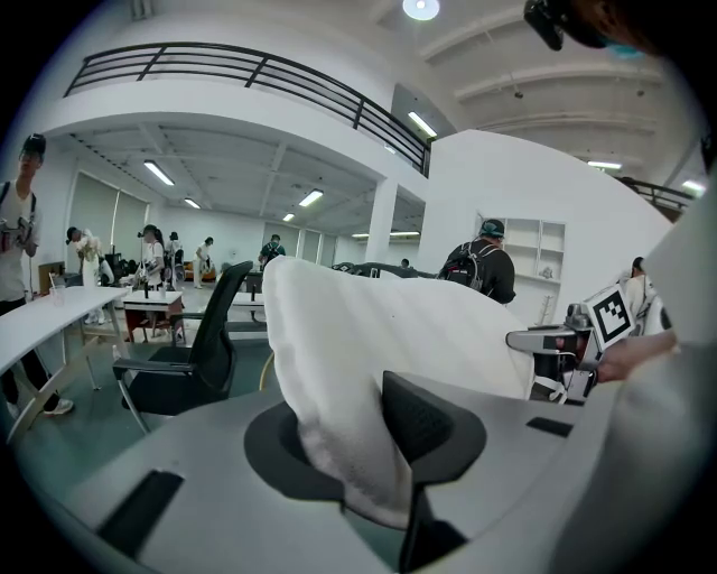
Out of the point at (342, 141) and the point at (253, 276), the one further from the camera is the point at (253, 276).
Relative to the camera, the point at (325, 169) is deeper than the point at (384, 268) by 0.80 m.
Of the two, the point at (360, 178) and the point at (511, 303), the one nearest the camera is the point at (511, 303).
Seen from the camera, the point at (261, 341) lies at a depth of 1.81 m.
